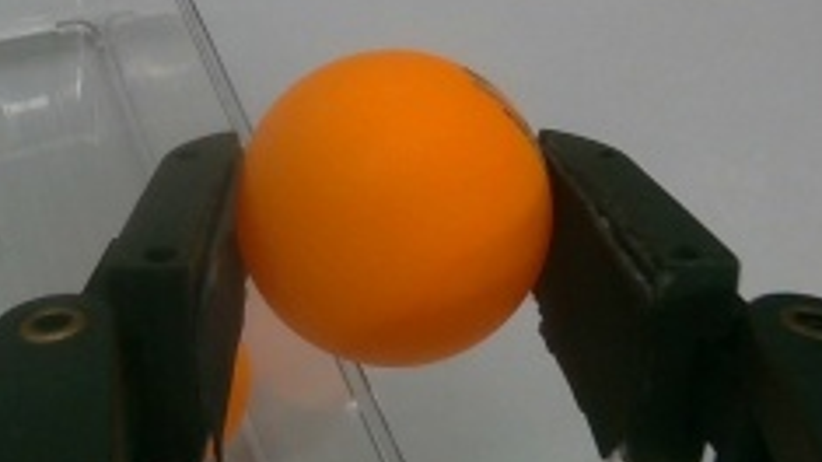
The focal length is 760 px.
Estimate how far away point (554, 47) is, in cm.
29.0
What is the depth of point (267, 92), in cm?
25.1
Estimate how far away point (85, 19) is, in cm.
25.1
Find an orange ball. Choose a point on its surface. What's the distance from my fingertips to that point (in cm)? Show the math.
Where the fingertips would meet: at (379, 197), depth: about 11.4 cm
Orange ball: at (393, 194), depth: about 7.1 cm
Forward = object depth - fingertip depth = 7.1 - 11.4 = -4.3 cm
Right of the fingertips: about -0.2 cm
Down from the fingertips: about -0.3 cm
Total distance = sqrt(forward^2 + right^2 + down^2) = sqrt((-4.3)^2 + (-0.2)^2 + (-0.3)^2) = 4.3 cm
